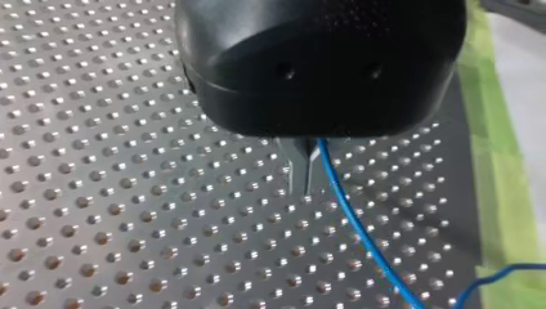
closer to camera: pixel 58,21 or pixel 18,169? pixel 18,169
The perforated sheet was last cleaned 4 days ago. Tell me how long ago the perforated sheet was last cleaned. The perforated sheet was last cleaned 4 days ago.
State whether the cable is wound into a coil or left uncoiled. Left uncoiled
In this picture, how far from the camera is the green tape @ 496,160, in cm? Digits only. 35.0
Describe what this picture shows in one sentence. A black gripper with grey fingers is above a perforated metal surface, with a blue cable running from near its fingertips and yellow-green tape along the right side.
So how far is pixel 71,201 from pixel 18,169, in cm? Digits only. 4.1
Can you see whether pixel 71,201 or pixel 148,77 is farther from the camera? pixel 148,77
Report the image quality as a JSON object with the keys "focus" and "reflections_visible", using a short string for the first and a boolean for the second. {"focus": "slightly soft", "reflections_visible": true}
